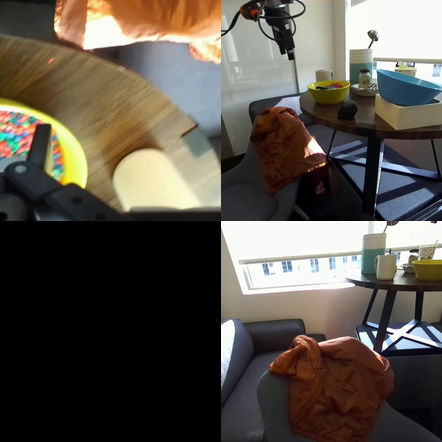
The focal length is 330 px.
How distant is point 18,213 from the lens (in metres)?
0.11

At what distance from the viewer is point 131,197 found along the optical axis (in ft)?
1.28

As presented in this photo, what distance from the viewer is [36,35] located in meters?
0.31

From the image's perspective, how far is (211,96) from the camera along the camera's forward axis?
92.4 centimetres

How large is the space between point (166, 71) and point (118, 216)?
772mm

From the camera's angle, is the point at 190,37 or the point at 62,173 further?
the point at 190,37

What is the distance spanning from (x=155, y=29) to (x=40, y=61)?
0.39 metres

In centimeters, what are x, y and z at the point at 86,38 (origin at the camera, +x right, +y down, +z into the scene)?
(-5.2, -15.6, 71.4)

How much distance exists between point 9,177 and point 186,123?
32.5 centimetres

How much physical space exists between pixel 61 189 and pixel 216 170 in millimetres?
411

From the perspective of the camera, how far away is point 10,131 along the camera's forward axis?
0.31 metres

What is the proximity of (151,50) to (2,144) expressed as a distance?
1.793 feet

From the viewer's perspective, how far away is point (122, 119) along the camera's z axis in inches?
15.01

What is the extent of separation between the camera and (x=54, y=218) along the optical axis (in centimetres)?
9.1

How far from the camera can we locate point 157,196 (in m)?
0.38

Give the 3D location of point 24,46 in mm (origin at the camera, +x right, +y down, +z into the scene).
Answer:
(-81, -60, 304)

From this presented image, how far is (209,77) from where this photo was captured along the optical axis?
2.898 ft

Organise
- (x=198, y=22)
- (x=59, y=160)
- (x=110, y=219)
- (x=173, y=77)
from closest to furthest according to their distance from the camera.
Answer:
(x=110, y=219) → (x=59, y=160) → (x=198, y=22) → (x=173, y=77)

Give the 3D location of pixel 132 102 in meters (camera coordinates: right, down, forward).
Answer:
(0.024, -0.010, 0.371)

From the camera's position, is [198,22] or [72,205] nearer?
[72,205]

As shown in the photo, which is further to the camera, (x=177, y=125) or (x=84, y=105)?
(x=177, y=125)

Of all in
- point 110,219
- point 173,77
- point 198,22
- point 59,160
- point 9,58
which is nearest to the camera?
point 110,219

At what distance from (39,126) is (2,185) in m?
0.04
